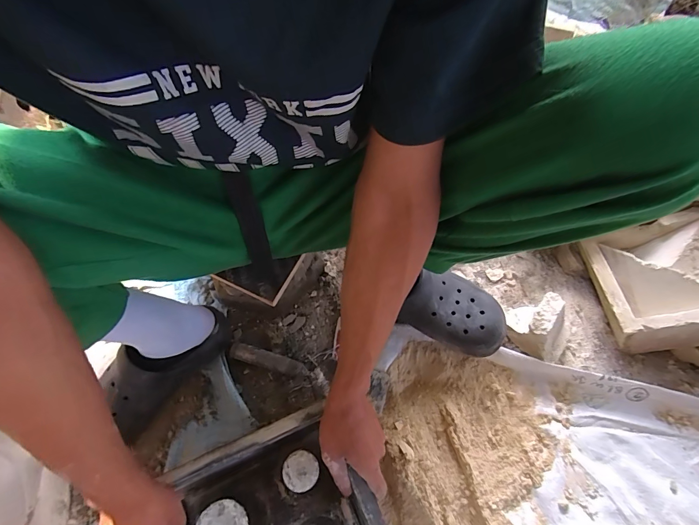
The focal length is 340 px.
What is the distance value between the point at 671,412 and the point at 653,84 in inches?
22.65

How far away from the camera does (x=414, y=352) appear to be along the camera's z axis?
58.5 cm

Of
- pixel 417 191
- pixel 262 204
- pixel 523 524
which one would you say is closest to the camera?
pixel 417 191

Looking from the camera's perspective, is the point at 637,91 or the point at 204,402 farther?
the point at 204,402

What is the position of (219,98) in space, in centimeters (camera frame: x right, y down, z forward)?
(-9.2, -11.6, 24.2)

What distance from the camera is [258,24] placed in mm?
185

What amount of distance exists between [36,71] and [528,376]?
66.5 cm

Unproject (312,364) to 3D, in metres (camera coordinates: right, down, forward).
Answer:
(-0.062, 0.173, 0.584)

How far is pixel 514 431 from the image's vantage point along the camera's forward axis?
528 millimetres

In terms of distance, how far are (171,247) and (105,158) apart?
0.359 ft

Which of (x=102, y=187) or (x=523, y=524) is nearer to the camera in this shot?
(x=102, y=187)

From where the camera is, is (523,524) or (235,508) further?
(523,524)

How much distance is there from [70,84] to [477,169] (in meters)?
0.282

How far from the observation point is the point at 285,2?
0.178 m

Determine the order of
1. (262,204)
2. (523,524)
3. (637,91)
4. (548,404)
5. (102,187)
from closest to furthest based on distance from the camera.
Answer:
(637,91) → (102,187) → (262,204) → (523,524) → (548,404)

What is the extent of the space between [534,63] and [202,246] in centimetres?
33.0

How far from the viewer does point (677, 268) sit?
0.548 metres

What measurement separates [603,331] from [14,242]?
76.9 cm

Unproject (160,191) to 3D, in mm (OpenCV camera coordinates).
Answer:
(-191, -72, 346)

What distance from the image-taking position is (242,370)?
584 millimetres

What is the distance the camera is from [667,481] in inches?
19.67

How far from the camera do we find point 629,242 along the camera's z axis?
2.013 feet

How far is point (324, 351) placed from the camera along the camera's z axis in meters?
0.597
